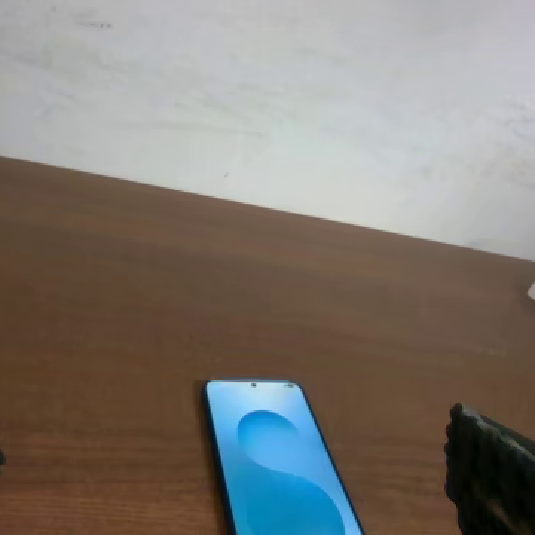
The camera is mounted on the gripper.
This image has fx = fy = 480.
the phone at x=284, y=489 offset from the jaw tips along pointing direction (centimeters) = 12.5
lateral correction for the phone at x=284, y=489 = right
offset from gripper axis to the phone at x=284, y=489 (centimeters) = right 3.6 / down 16.7
